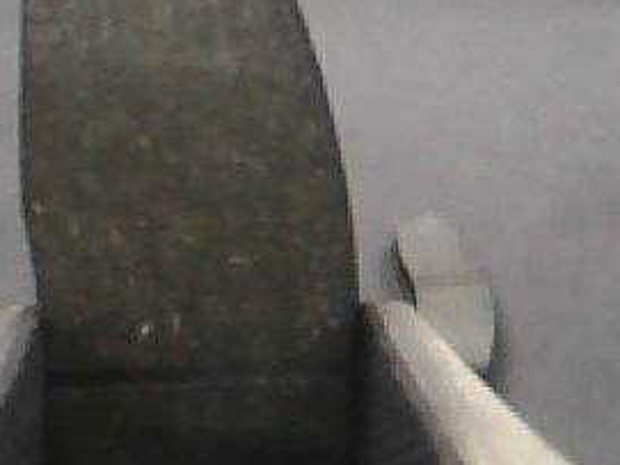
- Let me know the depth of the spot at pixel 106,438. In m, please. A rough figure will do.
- 0.13 m
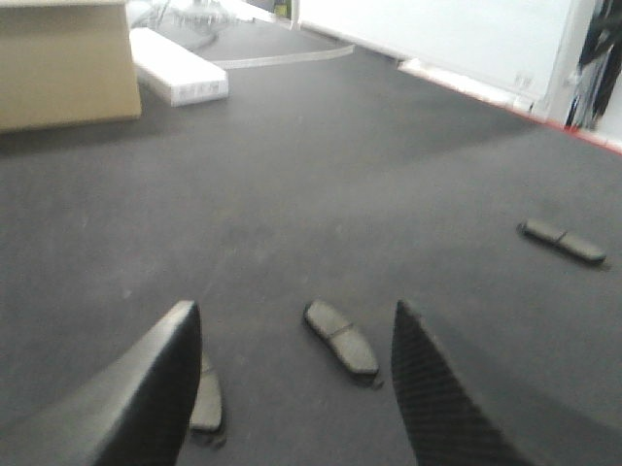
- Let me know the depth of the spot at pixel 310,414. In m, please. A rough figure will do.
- 0.40 m
